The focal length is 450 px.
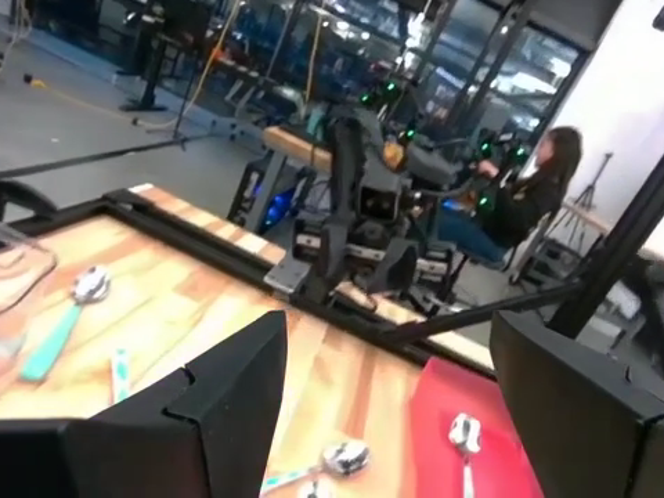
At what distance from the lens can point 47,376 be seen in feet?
1.379

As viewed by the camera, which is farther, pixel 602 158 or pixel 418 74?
pixel 602 158

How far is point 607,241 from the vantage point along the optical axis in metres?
0.624

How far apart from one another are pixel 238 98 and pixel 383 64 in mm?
1525

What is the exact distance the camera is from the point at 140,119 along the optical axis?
4069 millimetres

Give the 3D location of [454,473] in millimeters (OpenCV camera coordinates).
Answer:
(145, 267, 520)

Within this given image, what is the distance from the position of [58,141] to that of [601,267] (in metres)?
3.290

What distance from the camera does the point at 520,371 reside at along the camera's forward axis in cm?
8.9

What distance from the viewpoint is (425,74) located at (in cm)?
424.7

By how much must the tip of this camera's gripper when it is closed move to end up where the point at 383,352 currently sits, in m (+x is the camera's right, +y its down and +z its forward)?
(0.069, 0.144, 0.601)

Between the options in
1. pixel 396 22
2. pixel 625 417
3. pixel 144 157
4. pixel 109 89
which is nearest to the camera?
pixel 625 417

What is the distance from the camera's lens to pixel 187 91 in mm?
4606

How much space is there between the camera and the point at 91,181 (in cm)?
267.8

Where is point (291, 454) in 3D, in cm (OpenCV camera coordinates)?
(-4.1, 20.9, 45.5)

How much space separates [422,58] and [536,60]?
1213mm

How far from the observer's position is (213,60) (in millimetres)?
3946

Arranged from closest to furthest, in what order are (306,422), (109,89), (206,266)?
1. (306,422)
2. (206,266)
3. (109,89)

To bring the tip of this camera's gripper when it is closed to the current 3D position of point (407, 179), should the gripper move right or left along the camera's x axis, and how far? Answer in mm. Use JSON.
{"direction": "right", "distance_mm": 74}

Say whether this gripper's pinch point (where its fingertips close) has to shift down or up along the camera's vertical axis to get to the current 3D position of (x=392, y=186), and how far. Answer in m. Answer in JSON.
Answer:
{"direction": "up", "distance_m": 0.088}

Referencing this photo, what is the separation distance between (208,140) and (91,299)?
4.211 metres

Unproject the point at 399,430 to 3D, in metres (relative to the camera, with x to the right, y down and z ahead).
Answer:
(0.085, 0.229, 0.556)

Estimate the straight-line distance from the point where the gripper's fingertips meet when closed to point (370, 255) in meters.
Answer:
0.390

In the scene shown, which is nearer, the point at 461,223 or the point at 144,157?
the point at 461,223

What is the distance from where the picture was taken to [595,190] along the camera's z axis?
188.85 inches

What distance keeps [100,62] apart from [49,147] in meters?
2.248

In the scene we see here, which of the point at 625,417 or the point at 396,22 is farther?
the point at 396,22

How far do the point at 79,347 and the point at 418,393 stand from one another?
1.332 ft
